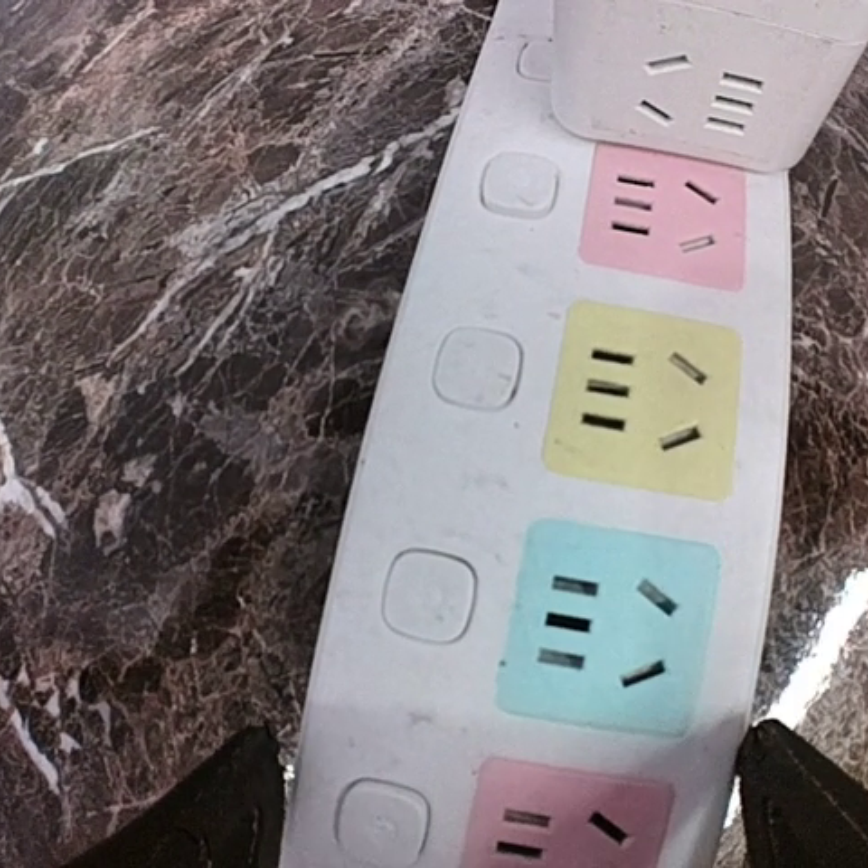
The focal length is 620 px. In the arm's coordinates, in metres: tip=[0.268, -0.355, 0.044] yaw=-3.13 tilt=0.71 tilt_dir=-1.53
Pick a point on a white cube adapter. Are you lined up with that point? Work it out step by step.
White cube adapter: pixel (733, 82)
Going straight down, the gripper lands at: (518, 765)
Offset right in the picture ~ 0.044 m
Offset up in the picture ~ 0.116 m
Picture right, in the arm's axes = (cos(yaw), sin(yaw)) = (cos(-3.13), sin(-3.13)) = (-1.000, -0.012)
Picture up, in the arm's axes = (-sin(yaw), cos(yaw)) = (0.012, -1.000)
Move = offset right * picture right + offset up * picture up = 0.044 * (-1.000, -0.012) + 0.116 * (0.012, -1.000) = (-0.043, -0.117) m
Target = tip + move = (0.268, -0.355) + (-0.043, -0.117) = (0.225, -0.472) m
Distance to move = sqrt((-0.043)**2 + (-0.117)**2) = 0.125 m
Lined up (within 0.02 m)? 0.125 >= 0.02, so no
